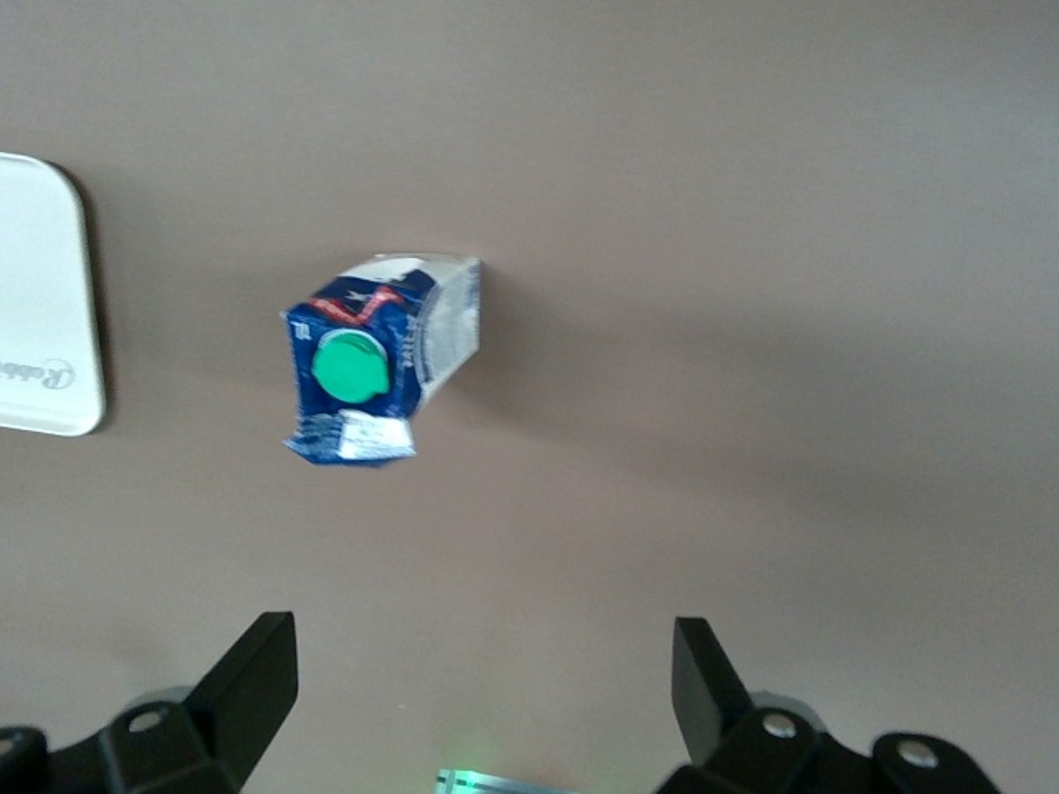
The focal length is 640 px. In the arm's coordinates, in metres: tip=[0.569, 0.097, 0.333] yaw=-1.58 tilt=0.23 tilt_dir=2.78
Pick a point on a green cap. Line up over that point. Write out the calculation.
Green cap: at (351, 373)
Where the gripper would land: (551, 331)
Error right in the picture ≈ -0.084 m
Error up in the picture ≈ 0.024 m (as if seen from straight overhead; perspective puts the point's pixel below the landing spot)
Picture right, in the arm's axes = (cos(yaw), sin(yaw)) = (cos(-1.58), sin(-1.58)) = (-0.009, -1.000)
Picture up, in the arm's axes = (-sin(yaw), cos(yaw)) = (1.000, -0.009)
Move = error right × picture right + error up × picture up = -0.084 × (-0.009, -1.000) + 0.024 × (1.000, -0.009) = (0.025, 0.084) m
Target = tip + move = (0.569, 0.097) + (0.025, 0.084) = (0.594, 0.181) m
Length of the move = √(0.025² + 0.084²) = 0.088 m
Lined up to begin with (within 0.02 m)? 0.088 ≥ 0.02, so no
